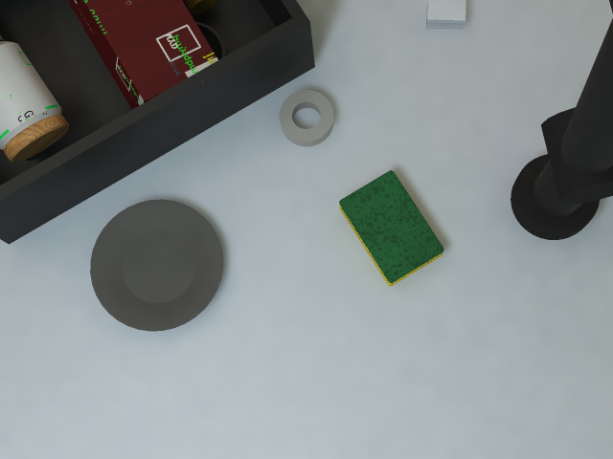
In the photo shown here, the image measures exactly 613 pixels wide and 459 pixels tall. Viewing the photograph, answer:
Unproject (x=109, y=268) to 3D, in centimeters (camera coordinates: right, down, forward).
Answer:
(-21.6, 4.2, 105.7)

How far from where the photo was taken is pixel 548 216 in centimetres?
102.0

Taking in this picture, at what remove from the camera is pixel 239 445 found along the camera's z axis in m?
1.017

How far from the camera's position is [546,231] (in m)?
1.020

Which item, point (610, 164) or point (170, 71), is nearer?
point (610, 164)

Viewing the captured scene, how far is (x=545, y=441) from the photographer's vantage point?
1.002 metres

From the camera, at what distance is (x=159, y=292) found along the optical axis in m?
1.055

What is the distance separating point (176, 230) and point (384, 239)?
0.230 metres

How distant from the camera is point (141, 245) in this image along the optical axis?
1.068m

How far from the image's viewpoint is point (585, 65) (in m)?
1.093

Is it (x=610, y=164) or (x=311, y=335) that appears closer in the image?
(x=610, y=164)

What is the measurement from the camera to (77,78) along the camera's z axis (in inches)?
44.03

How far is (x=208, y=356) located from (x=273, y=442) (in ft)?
0.378

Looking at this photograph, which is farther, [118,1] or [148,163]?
[148,163]

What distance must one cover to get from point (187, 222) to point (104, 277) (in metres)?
0.108

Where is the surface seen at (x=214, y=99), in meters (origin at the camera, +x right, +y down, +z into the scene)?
(-0.099, -0.139, 1.036)

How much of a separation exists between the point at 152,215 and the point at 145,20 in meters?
0.211
